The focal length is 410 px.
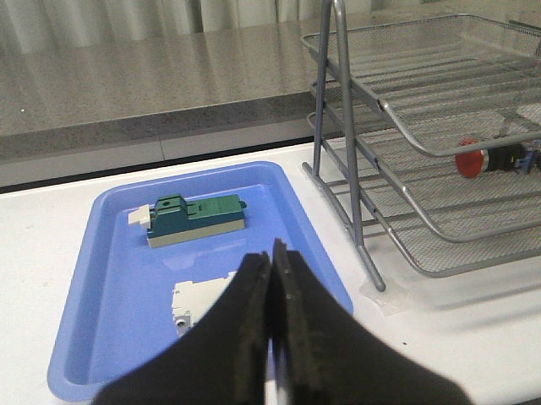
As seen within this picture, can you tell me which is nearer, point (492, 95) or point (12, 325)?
point (12, 325)

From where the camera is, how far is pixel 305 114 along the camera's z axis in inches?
27.98

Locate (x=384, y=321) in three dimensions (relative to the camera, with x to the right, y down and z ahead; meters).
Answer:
(0.106, 0.130, 0.392)

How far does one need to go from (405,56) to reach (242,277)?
1.908ft

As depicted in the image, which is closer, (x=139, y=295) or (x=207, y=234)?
(x=139, y=295)

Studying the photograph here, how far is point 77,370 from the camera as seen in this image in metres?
0.35

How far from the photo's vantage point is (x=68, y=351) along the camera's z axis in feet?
1.18

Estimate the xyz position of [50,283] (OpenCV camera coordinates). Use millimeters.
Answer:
(-253, 114, 479)

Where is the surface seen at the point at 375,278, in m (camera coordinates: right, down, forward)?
(0.106, 0.097, 0.423)

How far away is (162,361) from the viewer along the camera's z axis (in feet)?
0.22

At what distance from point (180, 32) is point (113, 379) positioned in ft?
3.62

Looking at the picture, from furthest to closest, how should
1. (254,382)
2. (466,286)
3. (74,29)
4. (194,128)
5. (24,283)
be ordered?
1. (74,29)
2. (194,128)
3. (24,283)
4. (466,286)
5. (254,382)

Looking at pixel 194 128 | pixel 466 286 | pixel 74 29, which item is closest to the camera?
pixel 466 286

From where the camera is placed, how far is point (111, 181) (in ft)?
2.20

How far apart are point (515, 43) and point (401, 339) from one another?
39.5 centimetres

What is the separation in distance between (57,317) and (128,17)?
1.00 meters

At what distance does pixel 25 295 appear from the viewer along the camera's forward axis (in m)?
0.46

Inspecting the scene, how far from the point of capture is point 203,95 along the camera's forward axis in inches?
27.98

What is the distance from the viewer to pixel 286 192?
54.3cm

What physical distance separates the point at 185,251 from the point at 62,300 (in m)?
0.14

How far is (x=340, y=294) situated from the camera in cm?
38.4

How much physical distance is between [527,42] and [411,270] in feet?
1.02

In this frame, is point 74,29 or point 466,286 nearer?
point 466,286
